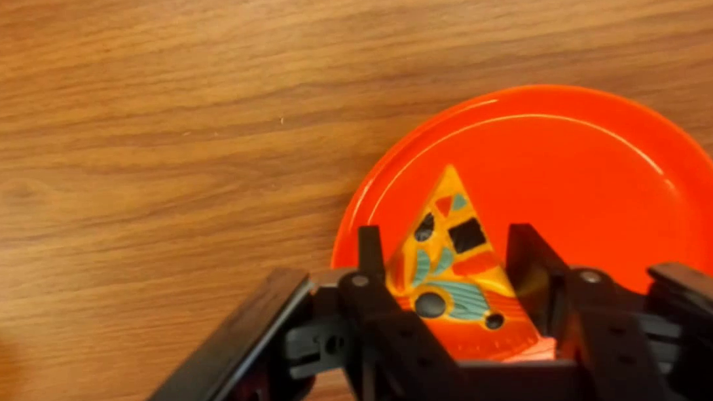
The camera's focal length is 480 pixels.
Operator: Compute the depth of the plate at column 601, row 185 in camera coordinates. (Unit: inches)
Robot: 8.7
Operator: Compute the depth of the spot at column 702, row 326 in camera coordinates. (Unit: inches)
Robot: 4.2
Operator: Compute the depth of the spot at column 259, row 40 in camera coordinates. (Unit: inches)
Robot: 8.9
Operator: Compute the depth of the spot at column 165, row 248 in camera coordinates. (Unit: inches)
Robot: 9.9
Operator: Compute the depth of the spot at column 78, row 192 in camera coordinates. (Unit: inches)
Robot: 9.8
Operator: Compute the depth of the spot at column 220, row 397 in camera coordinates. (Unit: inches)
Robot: 3.4
